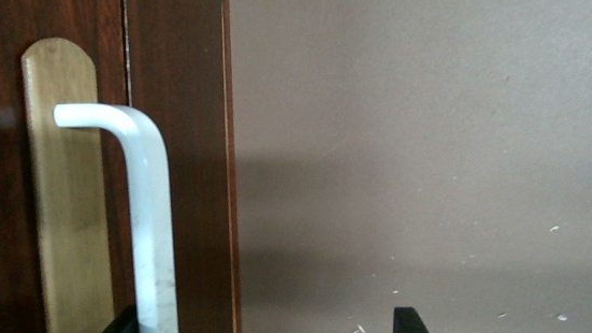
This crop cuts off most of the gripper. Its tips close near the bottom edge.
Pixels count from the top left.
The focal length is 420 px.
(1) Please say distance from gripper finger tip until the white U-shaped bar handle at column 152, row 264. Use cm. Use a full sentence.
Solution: From the end effector fingertips to the white U-shaped bar handle at column 152, row 264 it is 6 cm.
